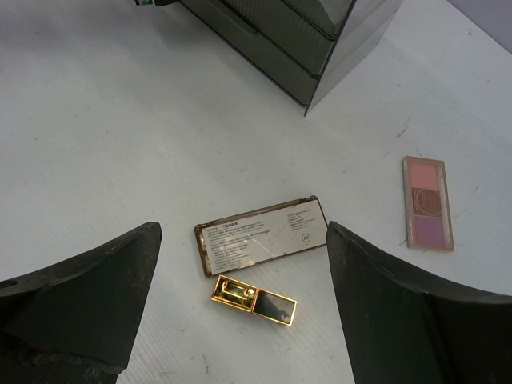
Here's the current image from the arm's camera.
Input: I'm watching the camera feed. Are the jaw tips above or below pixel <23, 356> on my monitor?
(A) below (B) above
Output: (B) above
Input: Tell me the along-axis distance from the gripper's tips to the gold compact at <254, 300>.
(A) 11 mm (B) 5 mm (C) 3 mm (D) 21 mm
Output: (D) 21 mm
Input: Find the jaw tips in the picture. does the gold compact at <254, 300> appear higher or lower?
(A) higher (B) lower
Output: (B) lower
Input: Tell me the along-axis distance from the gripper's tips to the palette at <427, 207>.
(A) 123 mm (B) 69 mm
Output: (A) 123 mm
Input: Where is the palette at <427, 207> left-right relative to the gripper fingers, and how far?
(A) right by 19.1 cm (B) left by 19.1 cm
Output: (A) right by 19.1 cm
